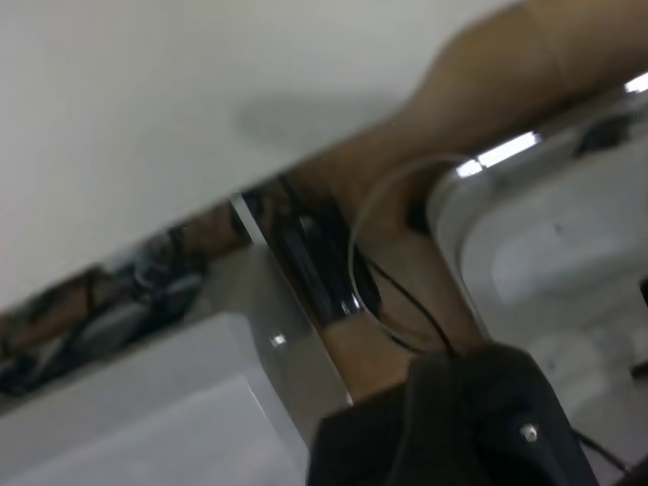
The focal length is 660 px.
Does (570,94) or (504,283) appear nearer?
(504,283)

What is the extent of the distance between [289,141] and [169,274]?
84.0 cm

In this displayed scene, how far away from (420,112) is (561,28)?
280 mm

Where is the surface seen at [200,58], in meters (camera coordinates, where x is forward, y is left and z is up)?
(0.380, 0.070, 0.104)

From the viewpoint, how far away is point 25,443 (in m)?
0.842

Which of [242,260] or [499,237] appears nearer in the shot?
[499,237]

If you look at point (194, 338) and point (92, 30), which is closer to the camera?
point (92, 30)

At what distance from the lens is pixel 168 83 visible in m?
0.383

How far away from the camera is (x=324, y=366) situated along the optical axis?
1219mm

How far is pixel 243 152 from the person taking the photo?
1.283 ft

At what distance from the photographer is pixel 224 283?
1.085 m

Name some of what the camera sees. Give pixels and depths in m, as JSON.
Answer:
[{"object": "metal frame post", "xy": [301, 353], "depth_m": 1.076}]

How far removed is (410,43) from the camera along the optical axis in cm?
37.7

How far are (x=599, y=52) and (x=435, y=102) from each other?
297 millimetres

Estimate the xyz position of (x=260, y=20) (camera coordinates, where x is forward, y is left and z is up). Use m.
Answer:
(0.375, 0.036, 0.125)

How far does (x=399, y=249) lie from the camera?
4.089 ft

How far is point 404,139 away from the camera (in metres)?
1.208

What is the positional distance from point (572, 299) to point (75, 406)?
624 millimetres
